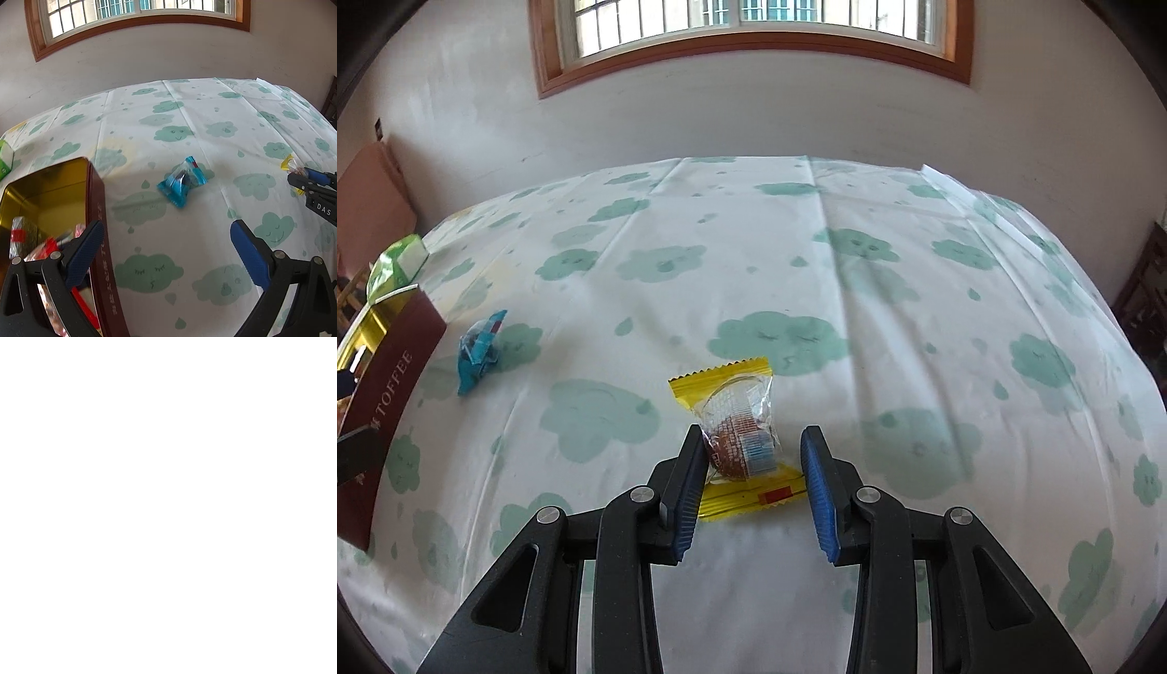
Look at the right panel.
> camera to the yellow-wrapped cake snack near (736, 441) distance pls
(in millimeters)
106 mm.
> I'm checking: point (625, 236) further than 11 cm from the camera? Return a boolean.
True
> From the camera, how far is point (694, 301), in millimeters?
188 mm.
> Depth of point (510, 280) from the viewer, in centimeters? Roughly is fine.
22 cm.
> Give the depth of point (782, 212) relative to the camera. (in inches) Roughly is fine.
10 in.
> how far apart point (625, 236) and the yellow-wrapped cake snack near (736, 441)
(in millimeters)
218 mm.
